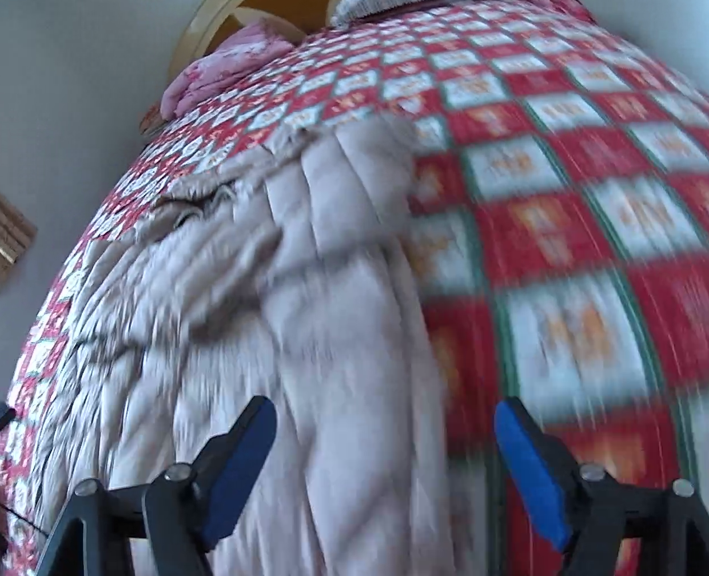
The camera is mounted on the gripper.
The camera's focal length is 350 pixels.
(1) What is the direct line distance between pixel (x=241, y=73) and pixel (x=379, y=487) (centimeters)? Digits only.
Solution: 140.3
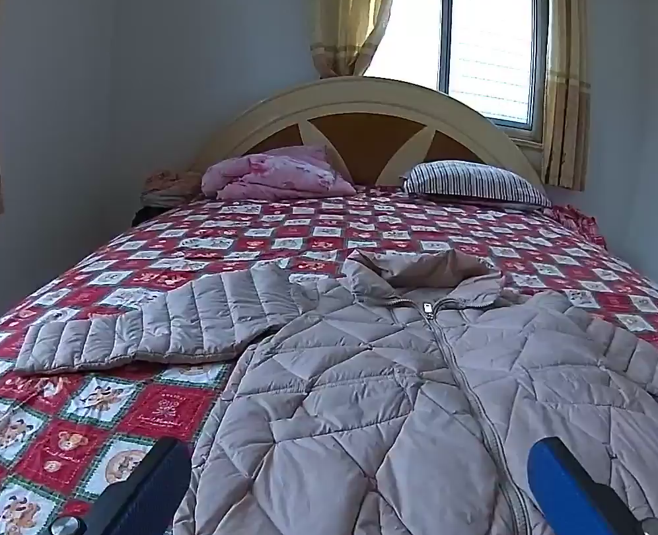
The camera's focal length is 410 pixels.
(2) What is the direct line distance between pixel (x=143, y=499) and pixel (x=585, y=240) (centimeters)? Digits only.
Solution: 154.1
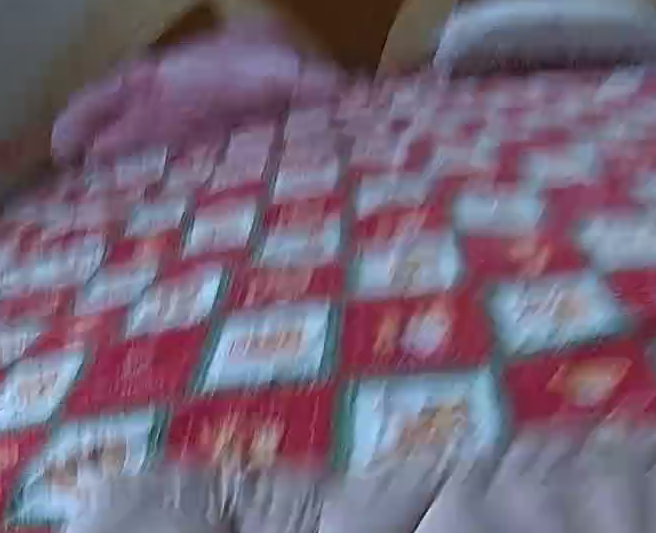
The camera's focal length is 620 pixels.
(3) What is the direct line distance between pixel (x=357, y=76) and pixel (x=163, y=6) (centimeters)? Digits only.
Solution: 54.3
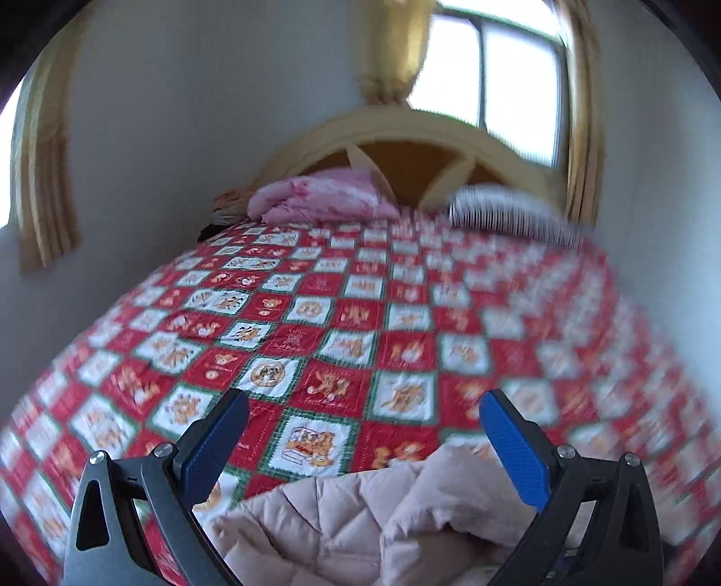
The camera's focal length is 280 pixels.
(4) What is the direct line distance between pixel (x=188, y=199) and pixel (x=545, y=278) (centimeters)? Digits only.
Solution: 193.6
